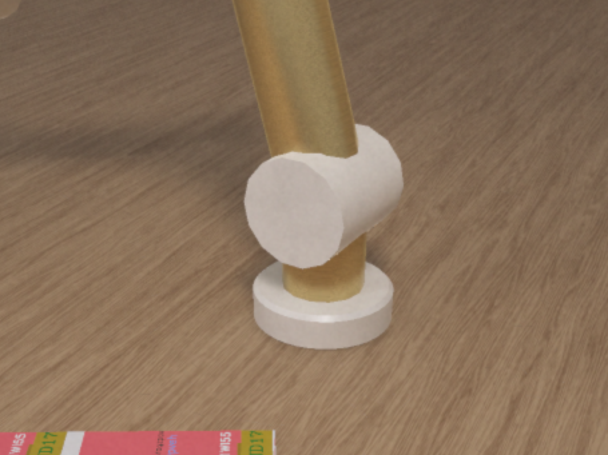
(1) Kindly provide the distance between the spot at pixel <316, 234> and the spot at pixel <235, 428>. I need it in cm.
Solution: Roughly 17.0 cm
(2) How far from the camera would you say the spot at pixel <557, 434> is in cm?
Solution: Roughly 66.8 cm
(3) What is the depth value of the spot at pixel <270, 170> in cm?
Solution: Roughly 72.4 cm
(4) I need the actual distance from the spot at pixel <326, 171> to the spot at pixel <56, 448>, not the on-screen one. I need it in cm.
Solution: Roughly 31.1 cm
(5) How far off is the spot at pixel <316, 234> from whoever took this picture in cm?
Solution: Roughly 72.3 cm
